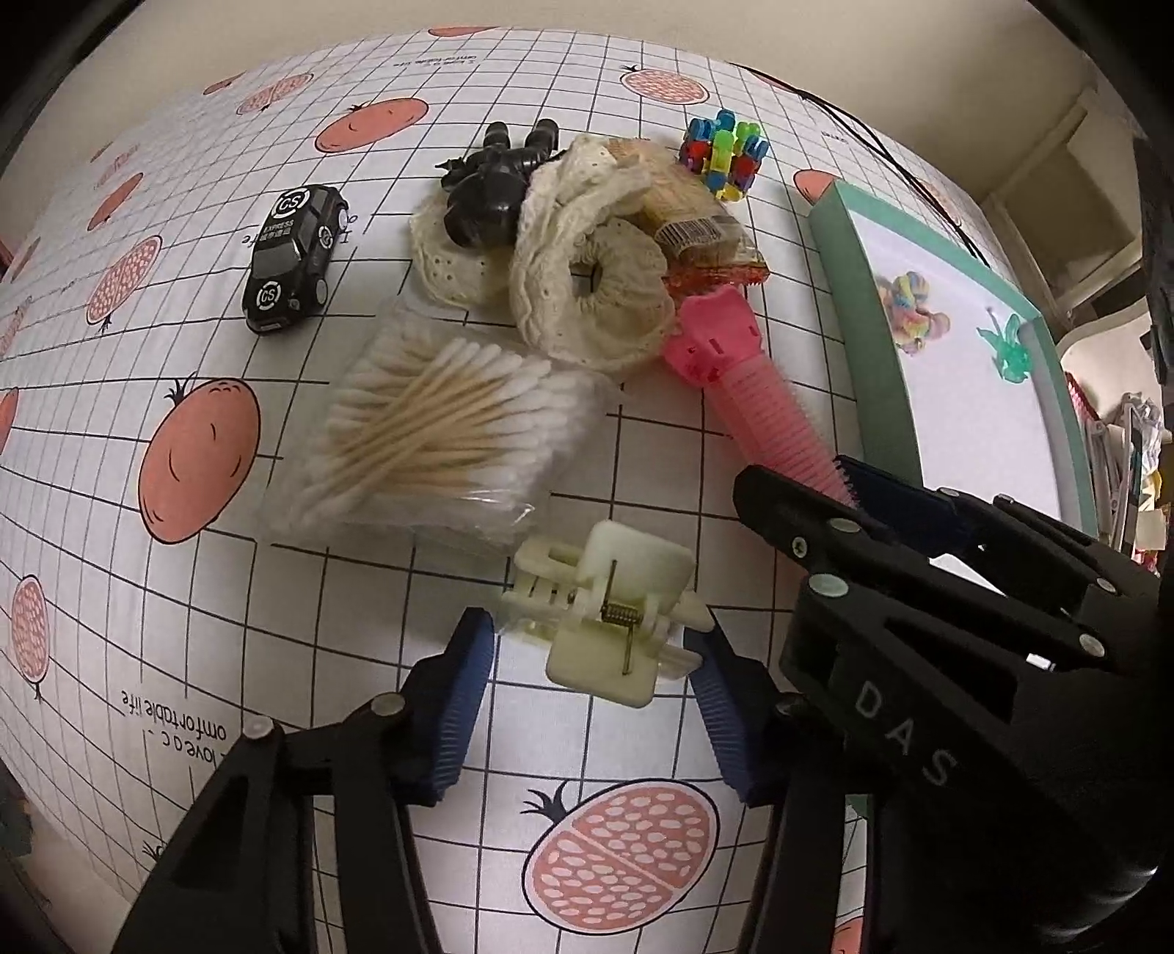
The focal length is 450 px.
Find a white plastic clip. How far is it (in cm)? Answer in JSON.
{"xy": [609, 604], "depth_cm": 8.7}
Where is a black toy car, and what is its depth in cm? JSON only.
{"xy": [303, 227], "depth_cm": 12.0}
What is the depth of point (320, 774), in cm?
6.1
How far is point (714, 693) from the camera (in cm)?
8.8
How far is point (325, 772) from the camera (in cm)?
6.1
